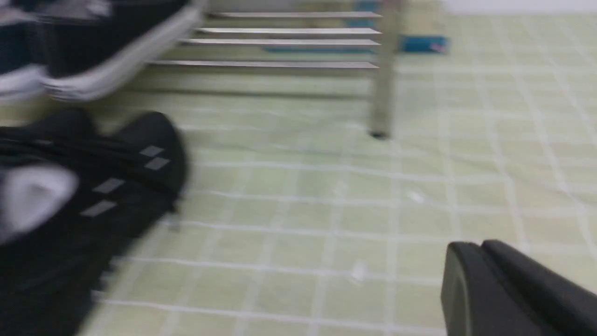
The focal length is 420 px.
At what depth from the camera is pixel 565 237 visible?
32.6cm

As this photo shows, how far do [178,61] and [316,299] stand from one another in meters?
0.43

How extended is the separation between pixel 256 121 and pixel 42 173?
0.23m

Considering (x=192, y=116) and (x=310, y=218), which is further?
(x=192, y=116)

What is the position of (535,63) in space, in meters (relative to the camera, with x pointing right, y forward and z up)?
(0.298, 0.556, 0.146)

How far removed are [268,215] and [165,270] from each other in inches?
3.66

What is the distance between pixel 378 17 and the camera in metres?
0.39

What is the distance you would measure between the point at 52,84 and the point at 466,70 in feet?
1.57

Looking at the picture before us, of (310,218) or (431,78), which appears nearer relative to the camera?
(310,218)

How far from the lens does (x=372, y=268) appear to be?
12.35 inches

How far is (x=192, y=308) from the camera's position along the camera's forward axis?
29.6cm

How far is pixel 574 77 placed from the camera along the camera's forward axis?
523mm

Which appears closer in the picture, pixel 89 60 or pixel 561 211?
pixel 561 211

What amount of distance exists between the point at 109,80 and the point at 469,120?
38.0 centimetres

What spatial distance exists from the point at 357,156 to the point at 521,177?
5.90 inches

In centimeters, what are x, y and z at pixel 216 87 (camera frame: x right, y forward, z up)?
(-12.1, 56.2, 11.7)

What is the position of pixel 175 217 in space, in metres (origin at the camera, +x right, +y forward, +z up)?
(-0.115, 0.369, -0.037)

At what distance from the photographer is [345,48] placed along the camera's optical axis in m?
0.58

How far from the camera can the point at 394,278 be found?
305mm

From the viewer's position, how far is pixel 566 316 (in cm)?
7.9

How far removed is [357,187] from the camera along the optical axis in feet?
1.27

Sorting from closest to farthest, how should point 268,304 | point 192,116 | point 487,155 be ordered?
1. point 268,304
2. point 487,155
3. point 192,116

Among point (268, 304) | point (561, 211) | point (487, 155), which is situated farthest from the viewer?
point (487, 155)
